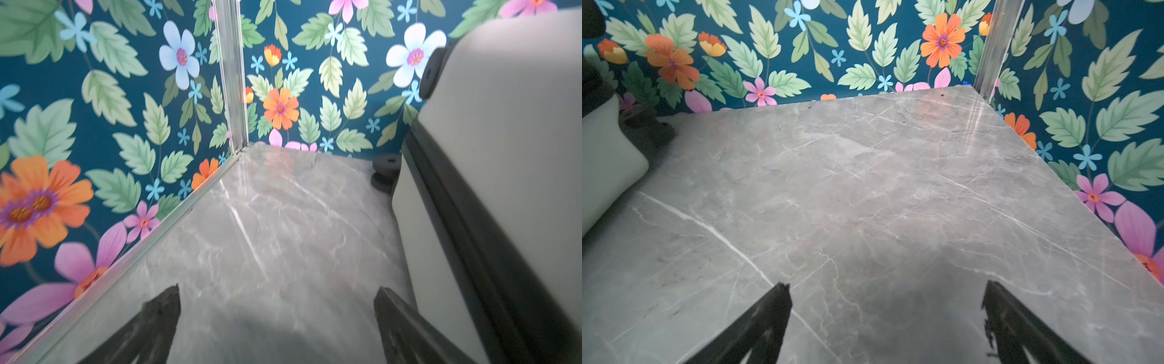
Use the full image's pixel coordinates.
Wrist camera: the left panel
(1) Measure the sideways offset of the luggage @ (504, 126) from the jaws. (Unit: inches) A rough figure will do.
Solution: right 5 inches
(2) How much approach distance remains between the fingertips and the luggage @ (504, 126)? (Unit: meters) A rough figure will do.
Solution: 0.06 meters
